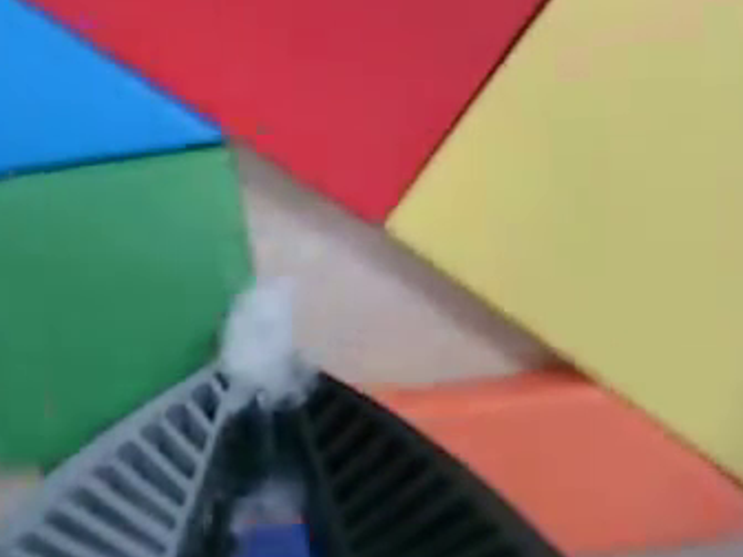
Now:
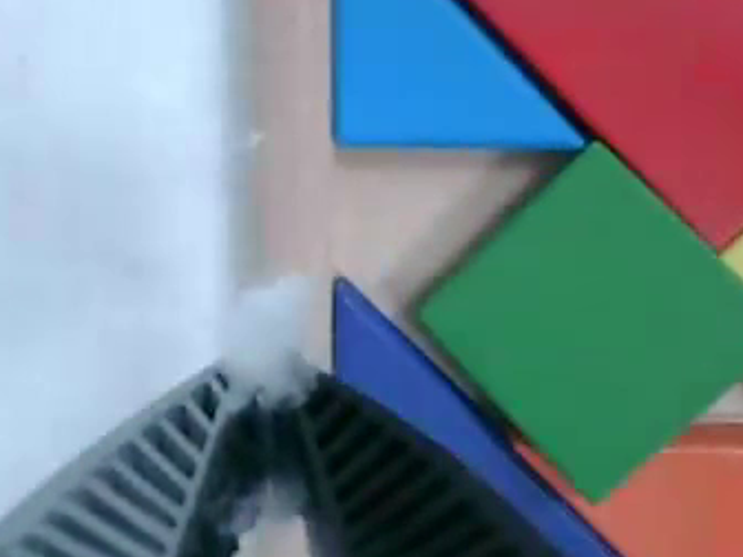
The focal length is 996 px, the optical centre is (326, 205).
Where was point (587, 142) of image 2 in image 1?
[219, 132]
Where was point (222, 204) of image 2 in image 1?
out of view
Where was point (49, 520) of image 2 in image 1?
on the gripper
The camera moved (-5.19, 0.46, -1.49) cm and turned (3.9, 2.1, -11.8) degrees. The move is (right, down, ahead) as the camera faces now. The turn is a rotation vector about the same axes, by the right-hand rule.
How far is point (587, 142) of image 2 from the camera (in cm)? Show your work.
In image 1: (219, 132)
Lens distortion: small
Without the rotation = (219, 132) rotated by (-3.9, -2.1, 11.8) degrees = (193, 175)
Parallax in x = 193 - 587 = -394 px
Pixels from centre = 193 - 326 = -133 px
Depth = (focal length * move right - pixels from centre * move ahead) / parallax = (996 * (-5.19) - (-133) * (-1.49)) / (-394) = (-5169.24 - 198.17) / (-394) = -5367.41 / (-394) = 13.6 cm
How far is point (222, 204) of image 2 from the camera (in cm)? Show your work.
In image 1: out of view, so can't triangulate
Depth ≈ 14.6 cm
